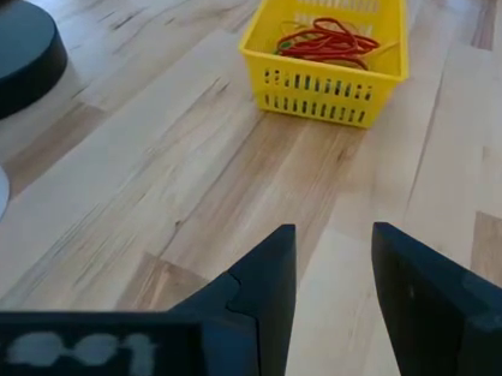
Q1. Would you say the yellow bin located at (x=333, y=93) is less than 29 cm from the gripper's fingertips?
A1. yes

